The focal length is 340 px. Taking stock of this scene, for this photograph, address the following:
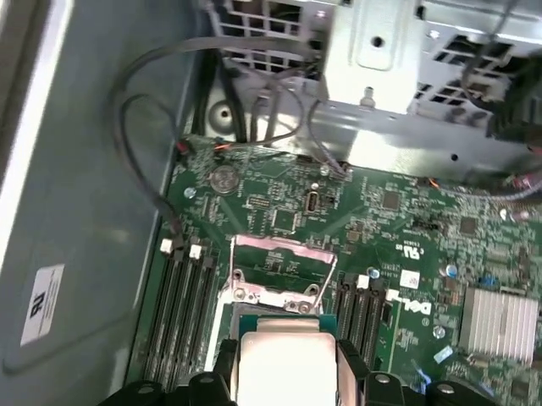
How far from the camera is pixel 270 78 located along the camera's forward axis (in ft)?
0.874

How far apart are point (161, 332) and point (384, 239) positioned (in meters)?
0.173

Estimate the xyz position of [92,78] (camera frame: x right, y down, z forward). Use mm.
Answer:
(-75, -54, 140)

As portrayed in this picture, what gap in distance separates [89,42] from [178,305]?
172 millimetres

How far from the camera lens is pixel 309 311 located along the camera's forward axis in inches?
9.12

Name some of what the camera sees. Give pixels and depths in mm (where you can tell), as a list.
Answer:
- finned heatsink [500, 321]: 225 mm
- raised cpu cover [284, 244]

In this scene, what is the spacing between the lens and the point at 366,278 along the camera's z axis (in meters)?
0.222

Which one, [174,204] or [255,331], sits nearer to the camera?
[255,331]

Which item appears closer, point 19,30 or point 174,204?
point 19,30

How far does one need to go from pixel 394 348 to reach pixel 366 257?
0.066 metres

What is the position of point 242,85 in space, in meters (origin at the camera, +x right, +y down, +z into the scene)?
(-0.024, -0.101, 0.275)

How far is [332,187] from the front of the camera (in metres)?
0.248

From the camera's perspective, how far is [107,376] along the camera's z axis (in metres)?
0.214

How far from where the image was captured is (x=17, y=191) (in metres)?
0.098

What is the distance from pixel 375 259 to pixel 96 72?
204 mm

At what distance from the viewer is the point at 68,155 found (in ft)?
0.440

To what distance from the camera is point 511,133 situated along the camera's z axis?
7.56 inches

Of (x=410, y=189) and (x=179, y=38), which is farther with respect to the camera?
(x=410, y=189)
